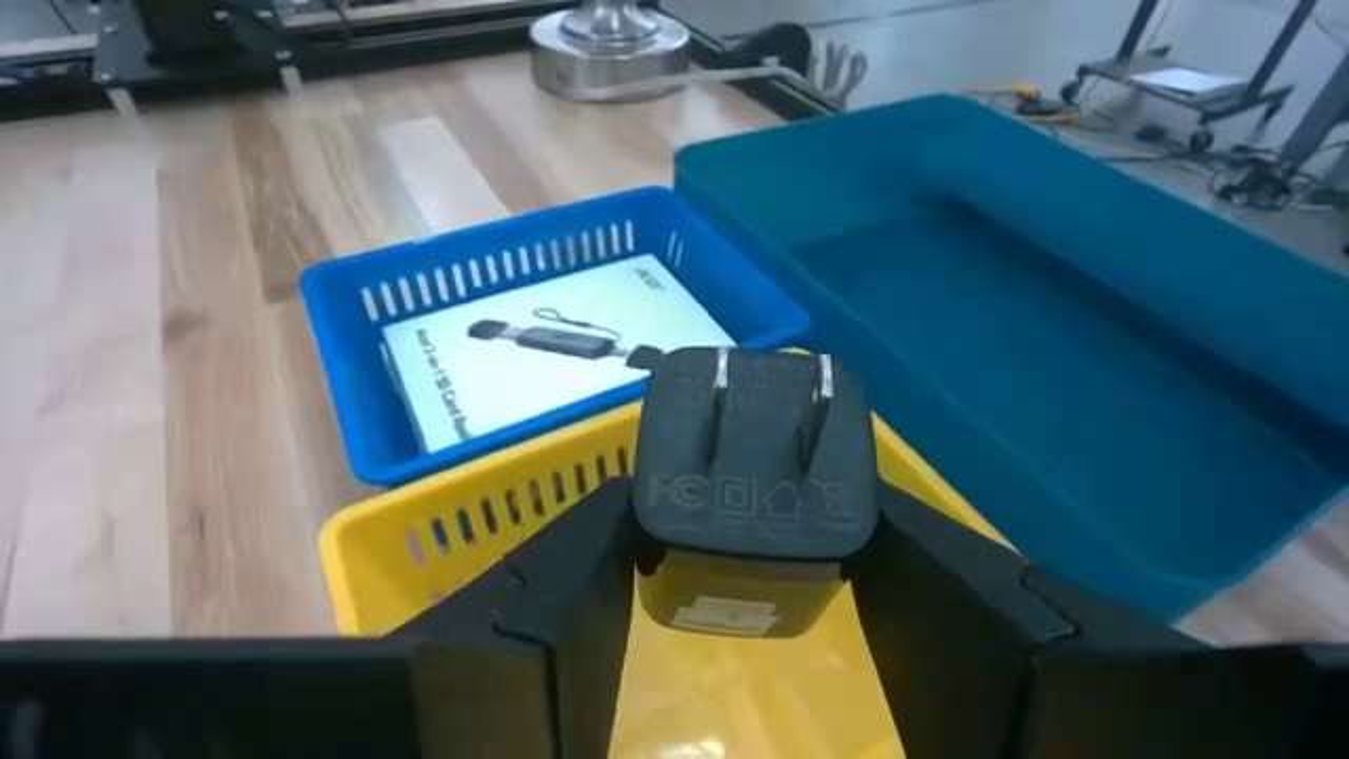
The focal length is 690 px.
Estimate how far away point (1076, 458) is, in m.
0.282
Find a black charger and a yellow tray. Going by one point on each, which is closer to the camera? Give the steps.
Black charger: at (755, 443), depth ~ 9.3 cm
Yellow tray: at (728, 696), depth ~ 20.0 cm
Compare the depths: 9.3 < 20.0
Closer to the camera: black charger
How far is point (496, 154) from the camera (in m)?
0.455
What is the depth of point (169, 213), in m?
0.384
